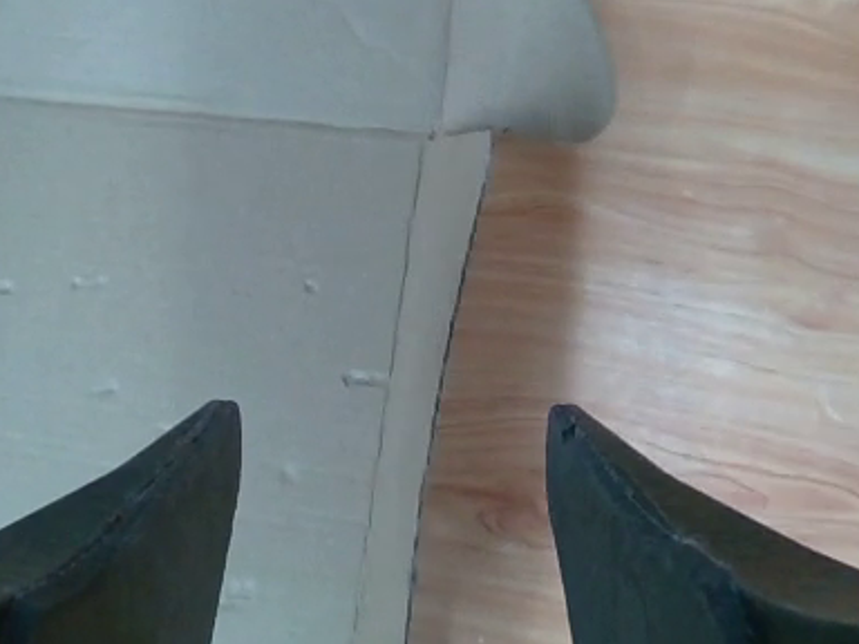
How much further along its pointing direction must the tool tip go to reach the level of the cardboard seen at [59, 168]?

About 12.2 cm along the axis.

To get my fingers lined up with the cardboard seen at [59, 168], which way and how far do I move sideways?

My estimate is 9.7 cm to the left.

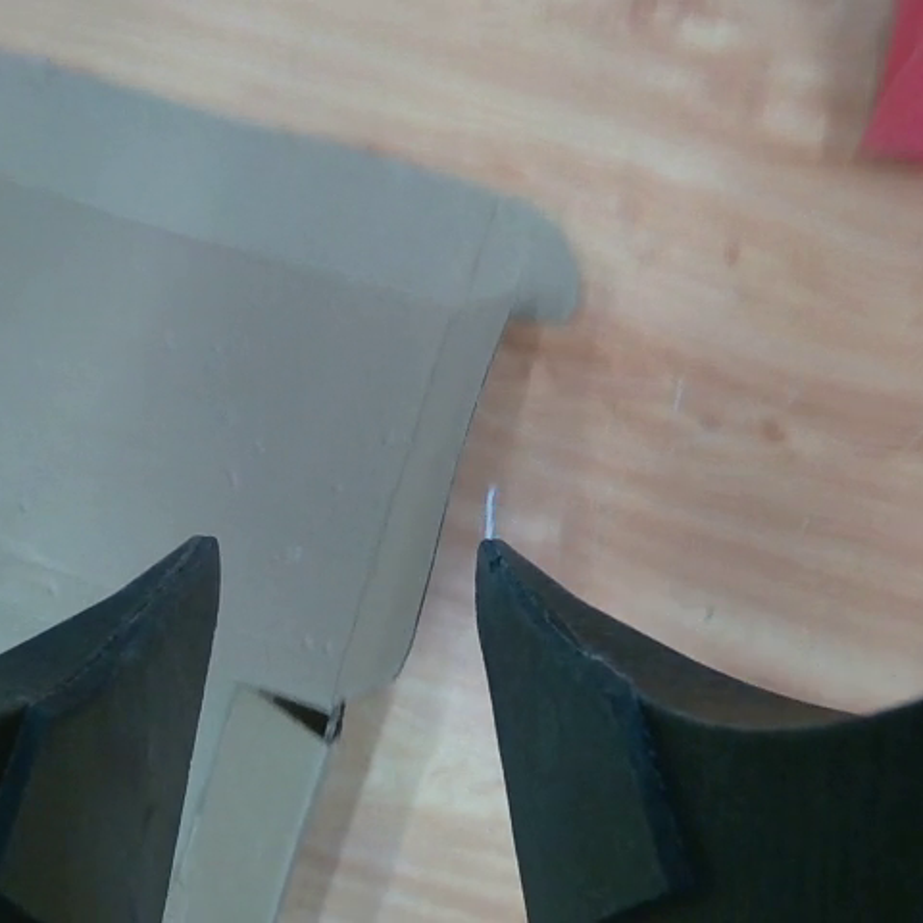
How much further along its pointing direction must the tool tip go to reach the level of the cardboard seen at [74, 325]?

About 18.4 cm along the axis.

To get my fingers lined up with the cardboard seen at [74, 325], which way and how far do I move sideways?

My estimate is 12.1 cm to the left.

